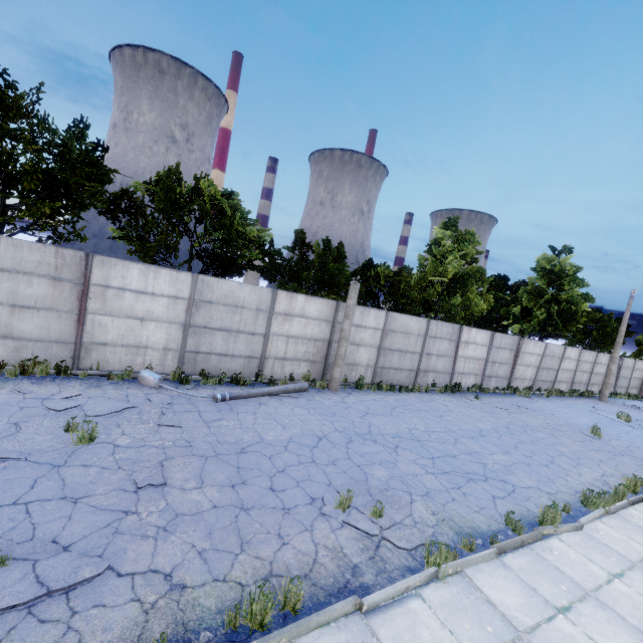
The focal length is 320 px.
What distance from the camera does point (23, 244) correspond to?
9.07 meters

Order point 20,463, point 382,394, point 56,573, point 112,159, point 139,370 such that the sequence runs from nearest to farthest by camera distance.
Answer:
point 56,573, point 20,463, point 139,370, point 382,394, point 112,159

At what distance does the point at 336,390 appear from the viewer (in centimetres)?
1359

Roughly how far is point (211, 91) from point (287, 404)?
8264 centimetres

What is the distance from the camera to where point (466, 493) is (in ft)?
24.8

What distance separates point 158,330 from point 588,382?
3296 centimetres

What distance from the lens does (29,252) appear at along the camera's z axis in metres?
9.16

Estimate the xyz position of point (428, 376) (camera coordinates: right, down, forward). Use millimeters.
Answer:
(5944, 3042, 17859)

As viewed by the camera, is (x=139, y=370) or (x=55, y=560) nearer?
(x=55, y=560)

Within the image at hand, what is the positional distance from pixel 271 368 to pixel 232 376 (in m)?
1.89

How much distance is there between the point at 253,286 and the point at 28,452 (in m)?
7.98

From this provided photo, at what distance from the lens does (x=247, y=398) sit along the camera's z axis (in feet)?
34.9

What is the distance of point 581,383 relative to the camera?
26.7 m

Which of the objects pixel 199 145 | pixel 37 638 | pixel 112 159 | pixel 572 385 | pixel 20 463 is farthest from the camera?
pixel 199 145

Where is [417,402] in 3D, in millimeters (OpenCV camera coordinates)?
(4332, 3652, 14516)

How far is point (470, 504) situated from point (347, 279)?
523 inches

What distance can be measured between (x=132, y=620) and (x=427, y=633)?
349 cm

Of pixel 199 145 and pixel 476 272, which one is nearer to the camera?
pixel 476 272

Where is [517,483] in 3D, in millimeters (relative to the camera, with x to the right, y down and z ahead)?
(5250, 4337, 8594)

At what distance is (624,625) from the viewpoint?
4766 mm

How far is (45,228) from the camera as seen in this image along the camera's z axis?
15086 millimetres

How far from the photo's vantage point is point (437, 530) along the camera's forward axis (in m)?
6.04

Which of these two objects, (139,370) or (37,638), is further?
(139,370)
